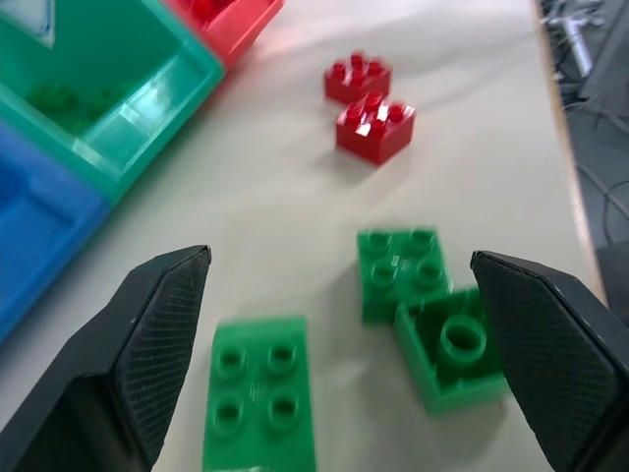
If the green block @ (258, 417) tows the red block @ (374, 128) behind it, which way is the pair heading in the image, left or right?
left
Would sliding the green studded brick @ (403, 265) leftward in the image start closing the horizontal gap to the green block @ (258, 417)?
yes
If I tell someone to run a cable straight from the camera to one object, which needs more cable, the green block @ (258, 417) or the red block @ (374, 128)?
the red block
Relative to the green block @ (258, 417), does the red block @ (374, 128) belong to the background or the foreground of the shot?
the background
